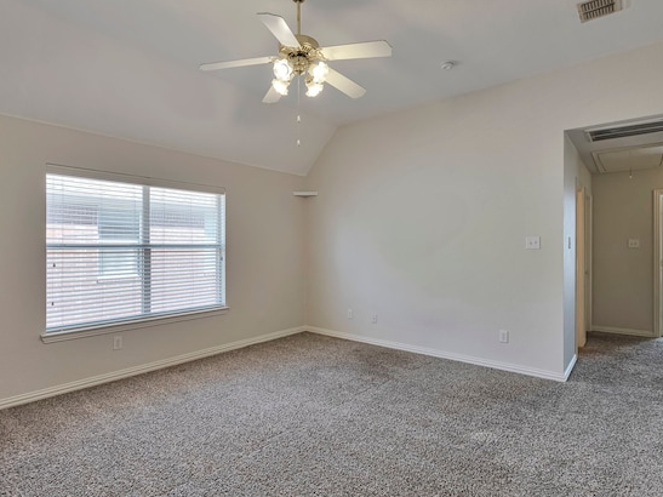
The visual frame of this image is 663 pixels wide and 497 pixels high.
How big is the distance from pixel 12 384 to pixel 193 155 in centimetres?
266

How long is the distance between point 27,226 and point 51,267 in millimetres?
386

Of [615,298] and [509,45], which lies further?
[615,298]

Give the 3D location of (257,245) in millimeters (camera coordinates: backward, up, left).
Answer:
(-5073, 38, 963)

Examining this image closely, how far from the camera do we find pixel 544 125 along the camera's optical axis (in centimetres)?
360

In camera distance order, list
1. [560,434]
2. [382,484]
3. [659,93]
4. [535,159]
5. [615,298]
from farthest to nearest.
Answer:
[615,298]
[535,159]
[659,93]
[560,434]
[382,484]

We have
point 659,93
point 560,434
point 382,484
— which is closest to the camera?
point 382,484

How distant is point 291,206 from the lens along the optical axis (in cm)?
551

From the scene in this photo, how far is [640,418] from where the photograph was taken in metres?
2.74

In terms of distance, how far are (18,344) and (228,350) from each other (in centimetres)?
202

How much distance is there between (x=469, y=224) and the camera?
13.4 feet

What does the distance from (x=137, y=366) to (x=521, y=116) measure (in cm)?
452

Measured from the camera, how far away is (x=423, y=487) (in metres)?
2.00

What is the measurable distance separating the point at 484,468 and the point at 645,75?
3.28 meters

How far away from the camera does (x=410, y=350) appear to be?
4.55m

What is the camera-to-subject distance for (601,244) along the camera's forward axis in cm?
563

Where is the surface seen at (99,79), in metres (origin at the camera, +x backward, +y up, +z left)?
(-3.20, 1.38, 1.89)

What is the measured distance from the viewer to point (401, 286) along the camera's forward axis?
4.65 metres

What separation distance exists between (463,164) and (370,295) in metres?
1.96

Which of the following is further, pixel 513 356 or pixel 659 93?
pixel 513 356

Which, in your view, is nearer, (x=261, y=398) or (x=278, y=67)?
(x=278, y=67)

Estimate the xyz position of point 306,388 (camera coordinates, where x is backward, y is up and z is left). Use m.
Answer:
(-3.44, -1.25, 0.22)

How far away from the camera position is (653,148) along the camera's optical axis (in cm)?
418
